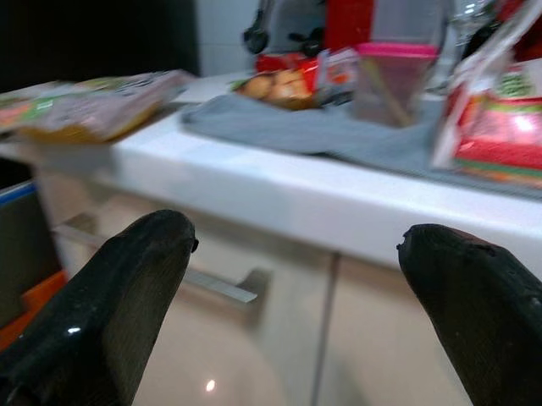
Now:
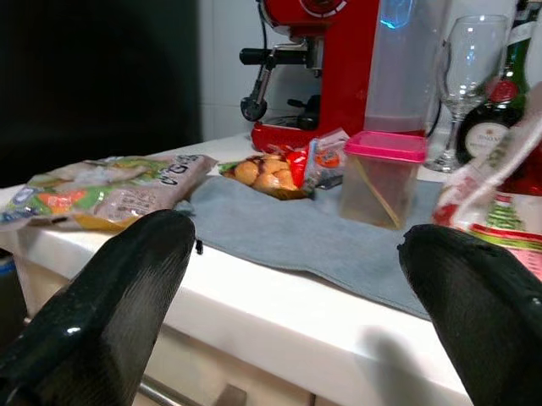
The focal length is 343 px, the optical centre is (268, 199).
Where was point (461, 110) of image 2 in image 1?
[468, 30]
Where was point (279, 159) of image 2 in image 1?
[291, 71]
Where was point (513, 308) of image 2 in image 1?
on the gripper
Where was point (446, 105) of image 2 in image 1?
[453, 26]
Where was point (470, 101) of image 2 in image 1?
[478, 20]
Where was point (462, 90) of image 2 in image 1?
[470, 10]
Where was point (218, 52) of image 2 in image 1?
out of view
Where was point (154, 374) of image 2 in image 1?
hidden
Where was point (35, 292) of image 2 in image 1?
[60, 205]
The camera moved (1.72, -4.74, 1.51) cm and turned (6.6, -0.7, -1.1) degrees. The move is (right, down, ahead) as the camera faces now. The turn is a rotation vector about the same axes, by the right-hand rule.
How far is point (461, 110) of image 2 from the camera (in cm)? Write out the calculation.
Match in image 1: (468, 30)
Lens distortion: small
Without the rotation = (468, 30) rotated by (-6.6, 0.7, 1.1) degrees = (467, 79)
Shift in y = 79 - 110 = -31 px
Pixels from centre = 79 - 199 = -120 px
Depth = (focal length · move down - pixels from centre · move ahead) / shift = (343 · (-4.74) - (-120) · 1.51) / (-31) = (-1625.82 - (-181.2)) / (-31) = -1444.62 / (-31) = 46.6 cm
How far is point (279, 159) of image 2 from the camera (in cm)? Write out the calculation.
Match in image 1: (291, 71)
Lens distortion: small
Without the rotation = (291, 71) rotated by (-6.6, 0.7, 1.1) degrees = (296, 115)
Shift in y = 115 - 159 = -44 px
Pixels from centre = 115 - 199 = -84 px
Depth = (focal length · move down - pixels from centre · move ahead) / shift = (343 · (-4.74) - (-84) · 1.51) / (-44) = (-1625.82 - (-126.84)) / (-44) = -1498.98 / (-44) = 34.1 cm
